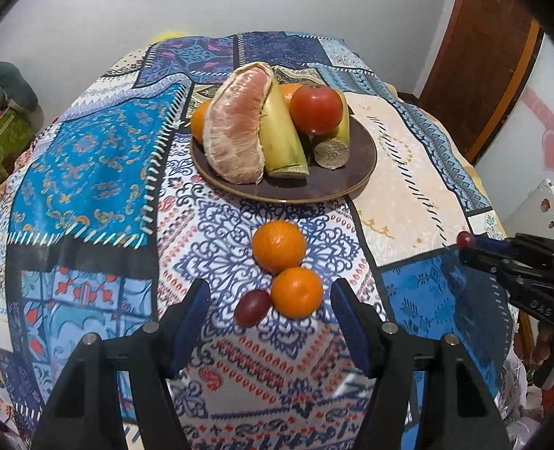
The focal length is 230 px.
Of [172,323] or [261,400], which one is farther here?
[261,400]

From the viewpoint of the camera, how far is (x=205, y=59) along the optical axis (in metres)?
0.37

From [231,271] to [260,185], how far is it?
7.6 centimetres

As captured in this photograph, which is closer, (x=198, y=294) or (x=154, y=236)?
(x=198, y=294)

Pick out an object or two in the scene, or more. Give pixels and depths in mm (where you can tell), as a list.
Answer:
- wooden door (486, 66)
- peeled pomelo (238, 125): 163 mm
- tomato (316, 108): 165 mm
- brown plate (360, 158): 214 mm

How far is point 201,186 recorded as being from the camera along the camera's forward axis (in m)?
0.19

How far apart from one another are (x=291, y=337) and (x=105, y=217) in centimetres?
18.5

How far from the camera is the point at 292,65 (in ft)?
1.21

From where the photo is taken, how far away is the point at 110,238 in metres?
0.16

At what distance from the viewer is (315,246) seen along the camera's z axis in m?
0.17

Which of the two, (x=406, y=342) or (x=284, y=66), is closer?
(x=406, y=342)

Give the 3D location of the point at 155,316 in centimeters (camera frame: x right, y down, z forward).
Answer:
(-8.7, 6.7, 13.8)

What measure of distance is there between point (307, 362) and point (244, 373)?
0.131 feet

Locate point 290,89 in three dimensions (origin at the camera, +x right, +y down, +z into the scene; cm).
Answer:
(1.5, -14.0, 20.6)

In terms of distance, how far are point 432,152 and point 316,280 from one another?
0.916ft

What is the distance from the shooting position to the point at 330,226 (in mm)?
184

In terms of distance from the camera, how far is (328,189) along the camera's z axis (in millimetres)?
189

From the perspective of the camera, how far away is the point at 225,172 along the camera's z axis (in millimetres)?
174
